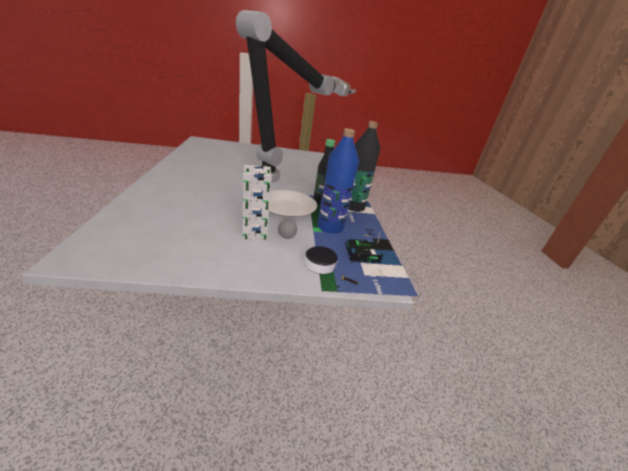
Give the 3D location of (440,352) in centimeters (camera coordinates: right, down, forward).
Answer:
(69.5, 64.6, 165.1)

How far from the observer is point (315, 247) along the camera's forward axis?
806 mm

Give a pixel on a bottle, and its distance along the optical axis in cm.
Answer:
(339,184), 86.7 cm

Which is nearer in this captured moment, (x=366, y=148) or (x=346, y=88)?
(x=366, y=148)

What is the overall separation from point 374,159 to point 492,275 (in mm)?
1917

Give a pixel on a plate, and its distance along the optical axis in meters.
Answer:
(290, 203), 1.087 meters

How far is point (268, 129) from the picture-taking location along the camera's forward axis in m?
1.122

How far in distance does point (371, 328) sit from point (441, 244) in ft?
4.379

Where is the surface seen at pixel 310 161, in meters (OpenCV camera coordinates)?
(-0.018, -0.383, 1.550)

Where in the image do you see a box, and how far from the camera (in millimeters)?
[256,202], 799 millimeters

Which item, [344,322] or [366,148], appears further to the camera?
[344,322]

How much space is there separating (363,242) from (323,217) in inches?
6.03

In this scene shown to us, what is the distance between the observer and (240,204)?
1.034 meters

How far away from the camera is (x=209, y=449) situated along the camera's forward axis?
43.81 inches

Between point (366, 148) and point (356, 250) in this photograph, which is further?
point (366, 148)

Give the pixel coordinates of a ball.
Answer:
[287,229]

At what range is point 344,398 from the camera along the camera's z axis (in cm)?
135.2

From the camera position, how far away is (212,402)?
1.257m

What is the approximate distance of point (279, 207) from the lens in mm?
1047

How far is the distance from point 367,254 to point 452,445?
1.017 m

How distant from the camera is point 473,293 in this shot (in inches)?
84.47
